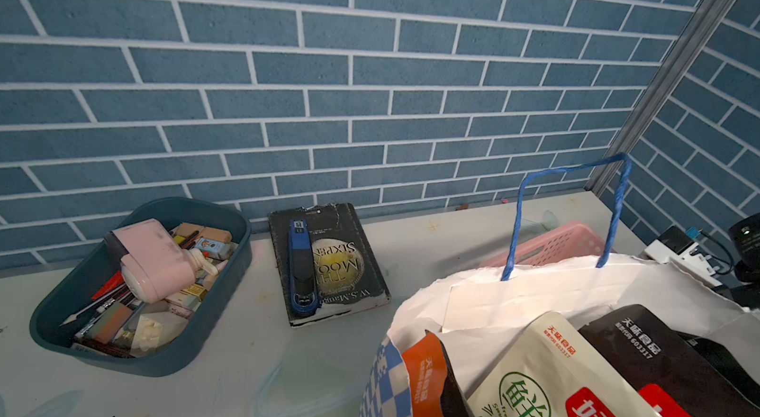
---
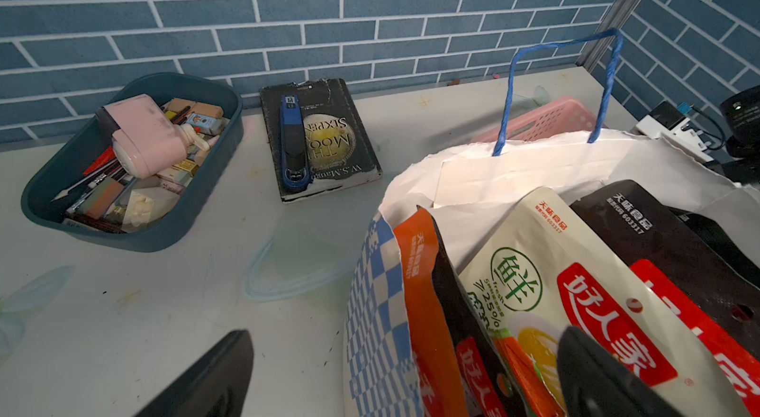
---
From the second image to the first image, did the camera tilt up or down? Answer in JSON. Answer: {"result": "up"}
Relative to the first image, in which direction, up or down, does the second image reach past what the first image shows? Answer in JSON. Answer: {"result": "down"}
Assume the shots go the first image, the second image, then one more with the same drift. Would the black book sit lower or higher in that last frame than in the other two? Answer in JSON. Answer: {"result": "higher"}
